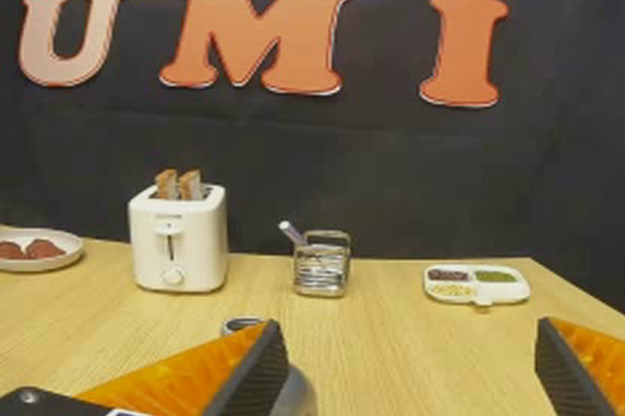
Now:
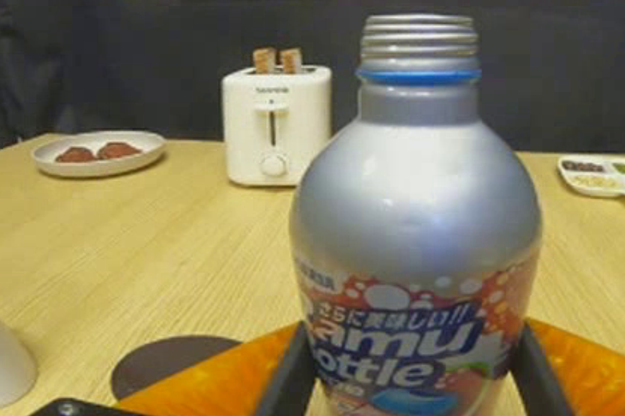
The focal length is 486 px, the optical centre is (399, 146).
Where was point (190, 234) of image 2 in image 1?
[102, 333]
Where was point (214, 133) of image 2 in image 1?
[125, 240]
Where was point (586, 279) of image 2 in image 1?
[416, 376]
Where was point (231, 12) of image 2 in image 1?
[142, 124]
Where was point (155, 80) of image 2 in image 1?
[73, 186]
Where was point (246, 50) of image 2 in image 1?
[152, 167]
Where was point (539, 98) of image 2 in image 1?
[413, 216]
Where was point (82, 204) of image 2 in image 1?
[16, 295]
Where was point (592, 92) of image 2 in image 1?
[466, 202]
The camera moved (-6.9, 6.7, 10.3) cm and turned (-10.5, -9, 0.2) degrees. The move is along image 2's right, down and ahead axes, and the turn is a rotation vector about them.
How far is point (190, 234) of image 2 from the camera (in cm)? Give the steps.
Match in image 1: (102, 333)
Lens distortion: too large to triangulate
Estimated depth ≈ 45.5 cm
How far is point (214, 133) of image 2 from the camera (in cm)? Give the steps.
Match in image 1: (125, 240)
Lens distortion: too large to triangulate
Estimated depth ≈ 92.9 cm
